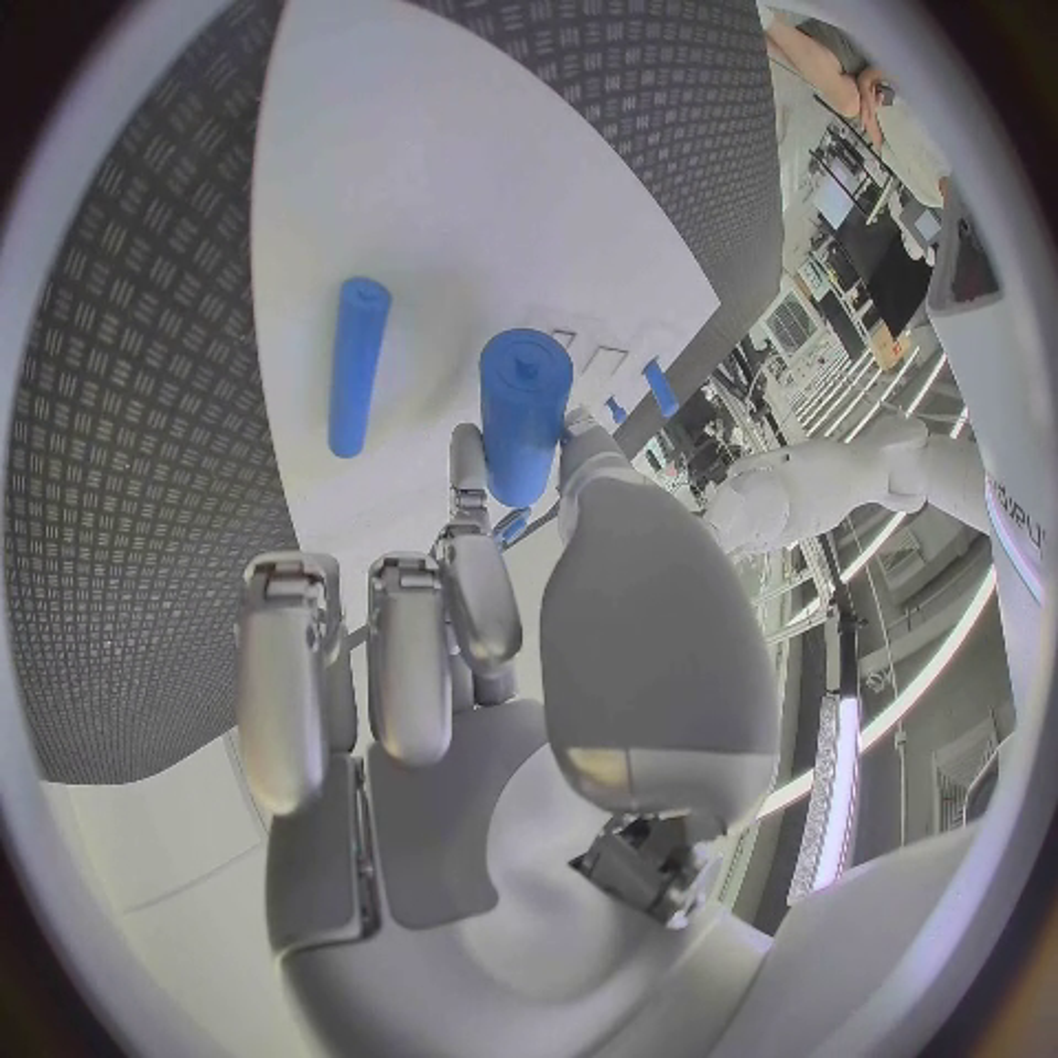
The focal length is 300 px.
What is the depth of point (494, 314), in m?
0.110
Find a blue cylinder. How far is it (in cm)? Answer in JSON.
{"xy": [362, 303], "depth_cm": 6.3}
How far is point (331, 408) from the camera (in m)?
0.083
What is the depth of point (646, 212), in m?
0.105
